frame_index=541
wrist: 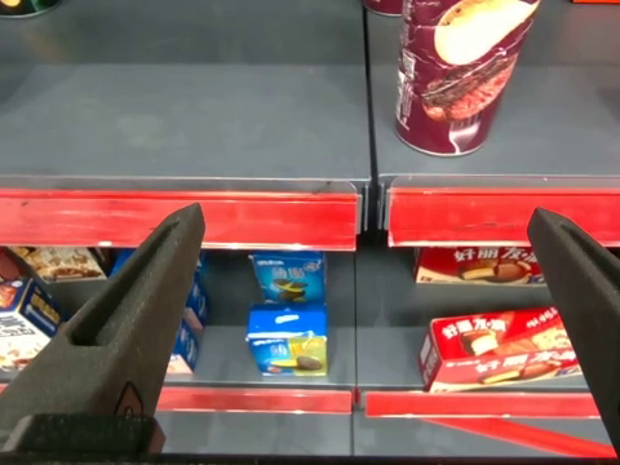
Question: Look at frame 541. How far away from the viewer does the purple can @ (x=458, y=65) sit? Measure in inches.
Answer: 9.3 inches

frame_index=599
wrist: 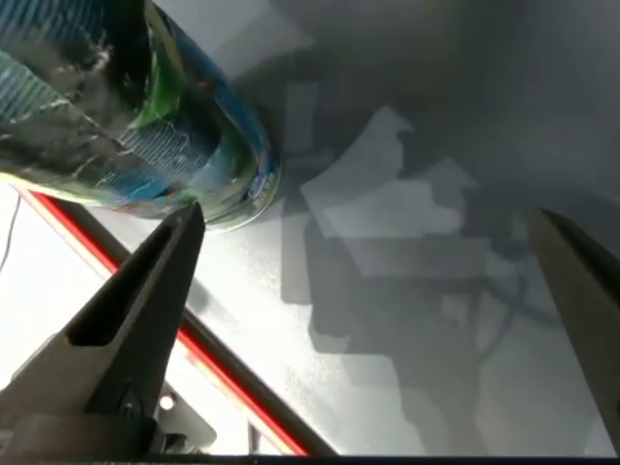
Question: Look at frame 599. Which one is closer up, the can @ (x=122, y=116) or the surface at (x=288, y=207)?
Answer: the can @ (x=122, y=116)

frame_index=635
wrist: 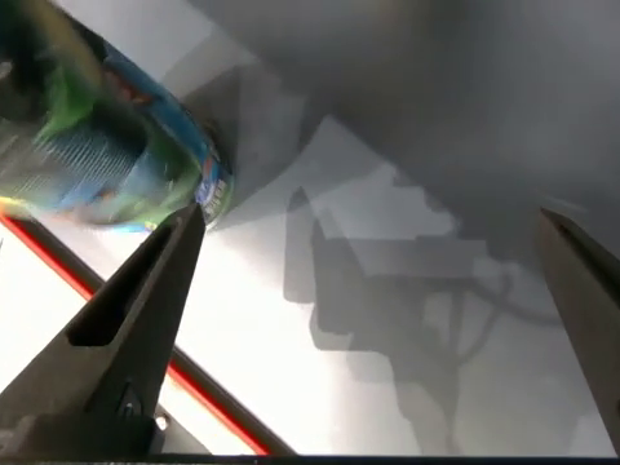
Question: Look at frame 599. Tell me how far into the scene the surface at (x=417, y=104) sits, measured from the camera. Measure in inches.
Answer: 8.6 inches

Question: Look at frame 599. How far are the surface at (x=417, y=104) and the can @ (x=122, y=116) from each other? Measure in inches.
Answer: 6.5 inches

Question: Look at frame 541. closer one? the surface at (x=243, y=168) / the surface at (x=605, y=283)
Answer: the surface at (x=605, y=283)

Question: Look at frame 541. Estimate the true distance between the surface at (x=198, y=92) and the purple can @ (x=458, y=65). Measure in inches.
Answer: 8.4 inches

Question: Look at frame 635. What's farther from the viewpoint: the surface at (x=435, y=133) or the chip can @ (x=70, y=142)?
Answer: the surface at (x=435, y=133)

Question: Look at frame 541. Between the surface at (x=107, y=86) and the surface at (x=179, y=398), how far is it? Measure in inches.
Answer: 15.4 inches

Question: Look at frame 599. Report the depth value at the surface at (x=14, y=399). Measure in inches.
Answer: 2.7 inches

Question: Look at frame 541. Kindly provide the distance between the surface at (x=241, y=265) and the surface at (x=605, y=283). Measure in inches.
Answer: 22.7 inches

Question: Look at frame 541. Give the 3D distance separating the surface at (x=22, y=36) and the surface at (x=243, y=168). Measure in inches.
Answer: 11.1 inches

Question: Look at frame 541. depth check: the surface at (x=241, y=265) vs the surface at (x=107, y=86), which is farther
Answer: the surface at (x=241, y=265)

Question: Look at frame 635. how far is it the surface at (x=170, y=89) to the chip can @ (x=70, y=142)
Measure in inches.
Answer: 5.9 inches

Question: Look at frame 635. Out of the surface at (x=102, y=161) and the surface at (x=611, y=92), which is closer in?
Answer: the surface at (x=102, y=161)

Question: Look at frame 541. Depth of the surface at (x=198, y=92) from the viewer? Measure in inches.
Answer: 14.0 inches

